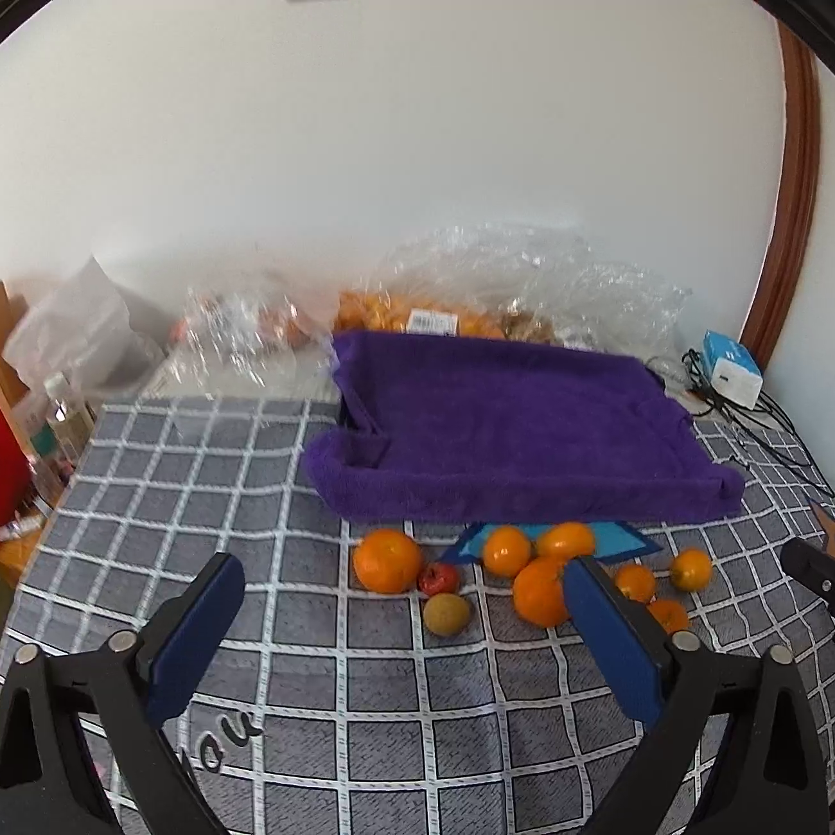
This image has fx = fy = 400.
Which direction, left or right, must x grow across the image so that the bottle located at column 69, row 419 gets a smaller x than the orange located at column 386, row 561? right
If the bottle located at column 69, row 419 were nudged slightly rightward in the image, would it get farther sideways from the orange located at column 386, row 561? no
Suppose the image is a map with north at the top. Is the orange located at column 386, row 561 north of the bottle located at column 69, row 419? no
